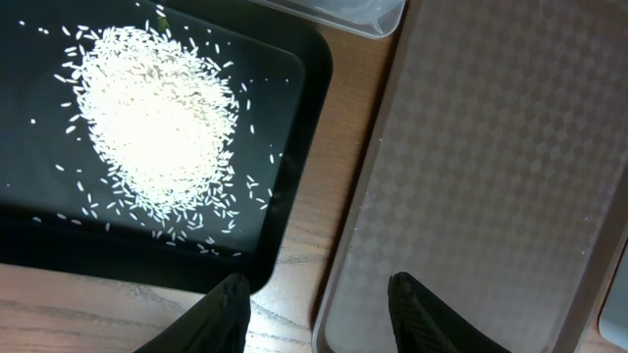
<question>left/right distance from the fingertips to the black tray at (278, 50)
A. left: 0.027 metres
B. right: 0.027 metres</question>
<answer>A</answer>
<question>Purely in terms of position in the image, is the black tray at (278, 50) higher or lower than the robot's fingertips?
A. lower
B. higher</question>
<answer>B</answer>
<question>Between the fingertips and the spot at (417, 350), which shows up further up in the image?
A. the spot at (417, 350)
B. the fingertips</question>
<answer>B</answer>
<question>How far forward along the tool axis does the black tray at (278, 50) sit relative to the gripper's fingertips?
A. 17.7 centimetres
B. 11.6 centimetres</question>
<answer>A</answer>
